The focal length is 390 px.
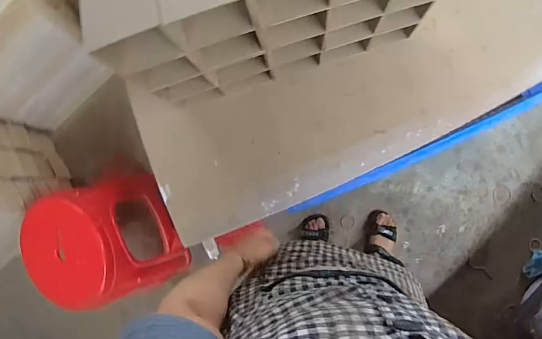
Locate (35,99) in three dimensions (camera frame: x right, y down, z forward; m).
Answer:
(-0.829, -0.186, 1.157)

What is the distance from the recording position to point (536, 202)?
1223 millimetres

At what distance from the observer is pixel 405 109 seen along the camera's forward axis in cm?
82.3

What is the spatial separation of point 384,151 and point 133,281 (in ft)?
2.32

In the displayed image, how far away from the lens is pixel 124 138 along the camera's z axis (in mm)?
1562

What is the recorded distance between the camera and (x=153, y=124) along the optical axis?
0.88 metres

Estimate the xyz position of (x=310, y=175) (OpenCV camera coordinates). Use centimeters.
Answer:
(8.8, 1.4, 85.9)

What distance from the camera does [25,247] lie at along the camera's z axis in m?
0.89

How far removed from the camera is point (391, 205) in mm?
1256

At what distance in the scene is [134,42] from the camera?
1.592 ft

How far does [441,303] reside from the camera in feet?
4.23

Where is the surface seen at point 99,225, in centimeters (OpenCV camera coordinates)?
(-42.9, 15.7, 90.4)

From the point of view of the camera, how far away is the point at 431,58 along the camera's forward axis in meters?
0.82
